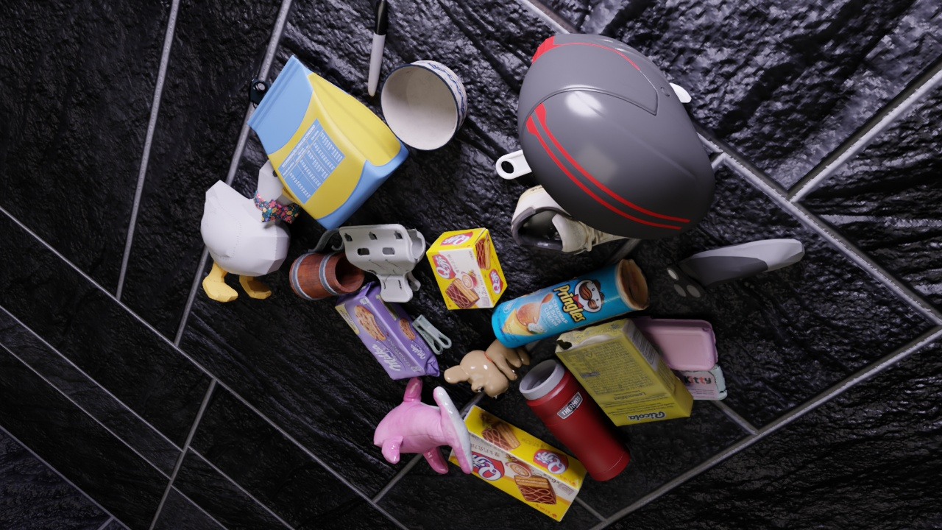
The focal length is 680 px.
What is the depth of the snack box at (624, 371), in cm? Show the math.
Opposite edges: (559, 336), (690, 415)
True size across the line of sight ≈ 21.3 cm
Apparent size = √((690 − 559)² + (415 − 336)²) = 153 px
Depth = focal length × true size / apparent size = 680 × 21.3 / 153 = 94.7 cm
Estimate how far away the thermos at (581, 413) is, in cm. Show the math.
Opposite edges: (531, 369), (620, 472)
True size across the line of sight ≈ 21.9 cm
Apparent size = √((620 − 531)² + (472 − 369)²) = 136 px
Depth = focal length × true size / apparent size = 680 × 21.9 / 136 = 109.5 cm
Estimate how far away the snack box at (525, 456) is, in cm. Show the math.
Opposite edges: (464, 419), (581, 484)
True size across the line of sight ≈ 23.9 cm
Apparent size = √((581 − 464)² + (484 − 419)²) = 134 px
Depth = focal length × true size / apparent size = 680 × 23.9 / 134 = 121.3 cm
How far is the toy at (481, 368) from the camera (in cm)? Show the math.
Opposite edges: (443, 376), (529, 358)
True size across the line of sight ≈ 14.1 cm
Apparent size = √((529 − 443)² + (376 − 358)²) = 88 px
Depth = focal length × true size / apparent size = 680 × 14.1 / 88 = 109.0 cm
